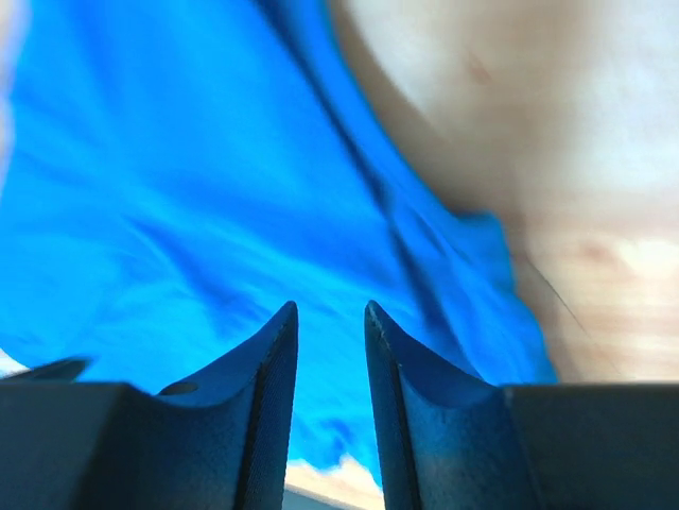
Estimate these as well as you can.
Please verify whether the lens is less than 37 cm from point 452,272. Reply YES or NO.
YES
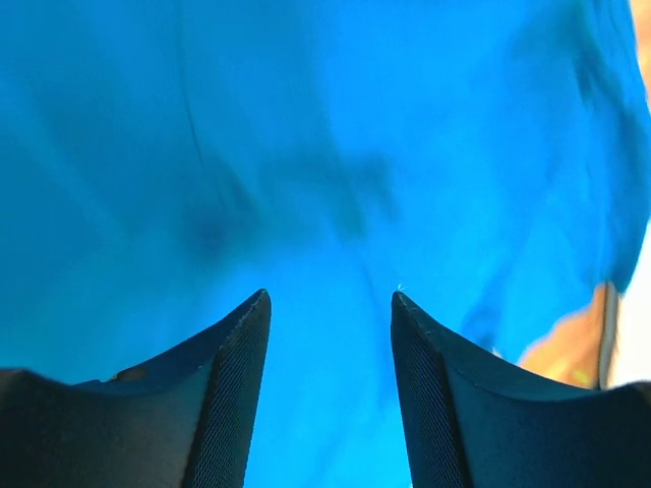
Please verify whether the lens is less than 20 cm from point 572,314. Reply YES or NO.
NO
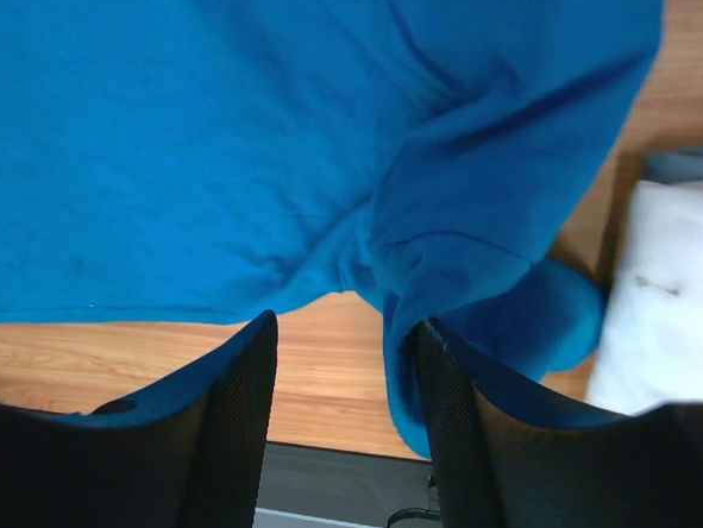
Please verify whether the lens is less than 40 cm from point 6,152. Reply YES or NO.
YES
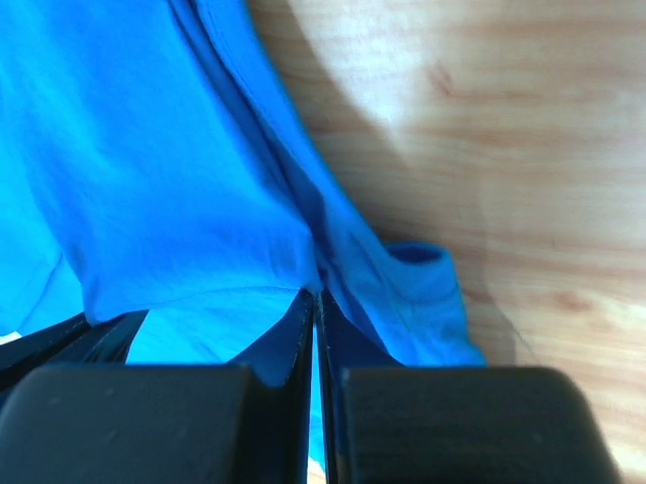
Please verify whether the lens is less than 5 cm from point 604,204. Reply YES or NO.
NO
